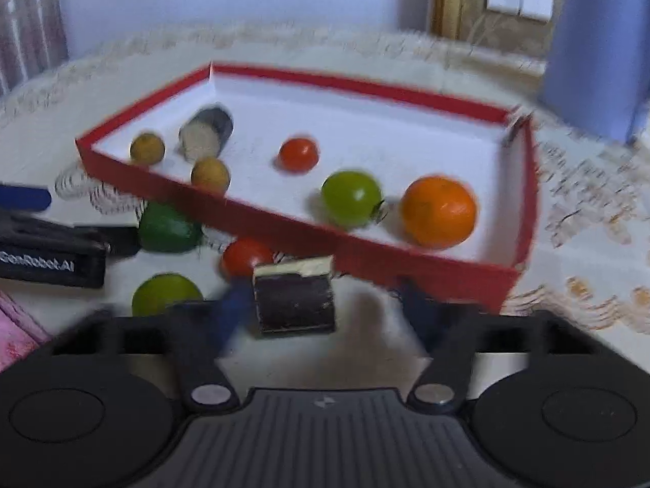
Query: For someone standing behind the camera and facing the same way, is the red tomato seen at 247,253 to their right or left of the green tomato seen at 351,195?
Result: left
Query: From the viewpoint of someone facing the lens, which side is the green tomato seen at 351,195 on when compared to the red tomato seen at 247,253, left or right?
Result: left
